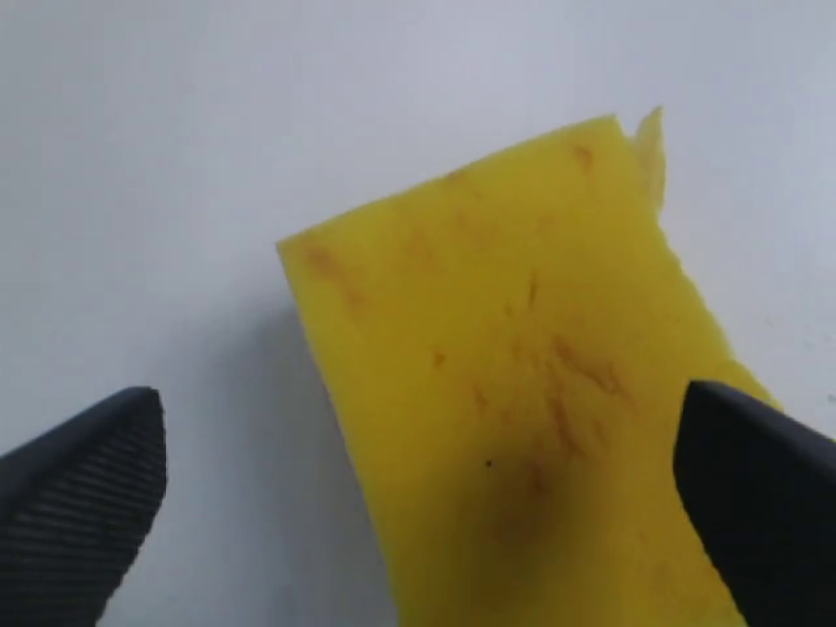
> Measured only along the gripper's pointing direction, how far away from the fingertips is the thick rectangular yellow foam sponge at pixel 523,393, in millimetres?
Around 33 mm.
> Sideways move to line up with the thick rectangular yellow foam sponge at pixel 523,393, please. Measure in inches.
Right by 0.9 in.
